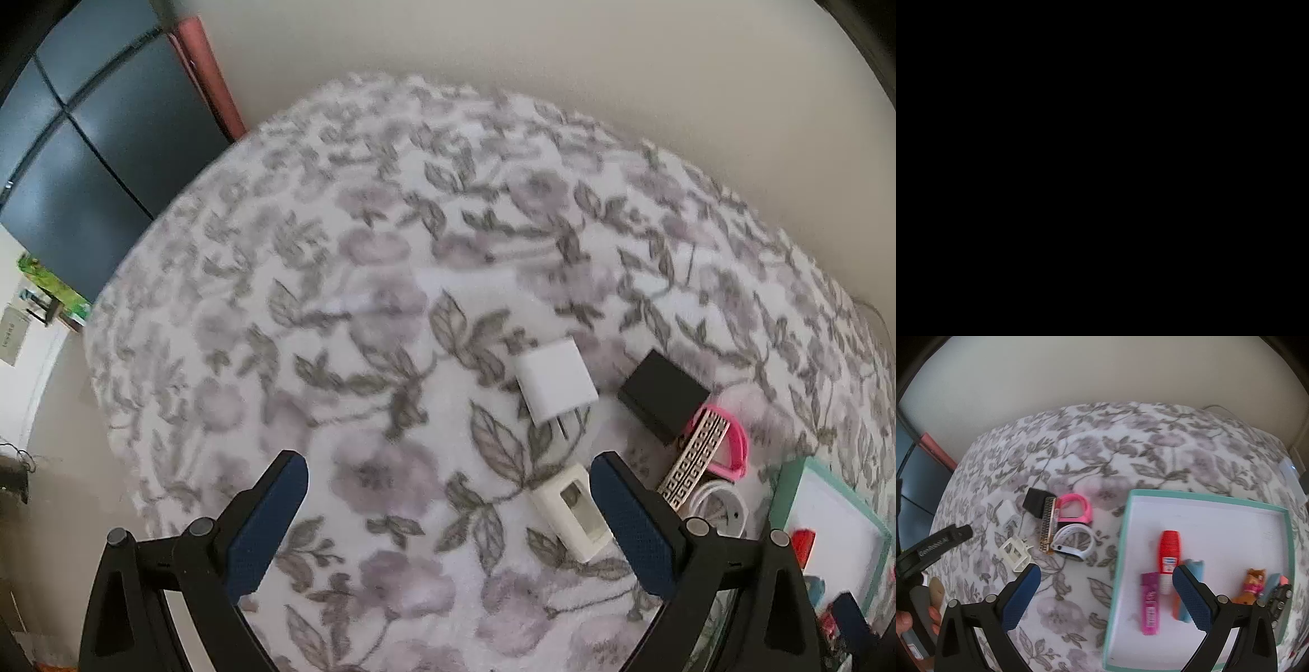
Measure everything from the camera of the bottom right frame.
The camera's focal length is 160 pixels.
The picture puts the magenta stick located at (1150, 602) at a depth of 0.159 metres.
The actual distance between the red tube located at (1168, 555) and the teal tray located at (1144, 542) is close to 0.040 metres.
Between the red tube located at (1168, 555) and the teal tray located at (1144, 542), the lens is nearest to the red tube.
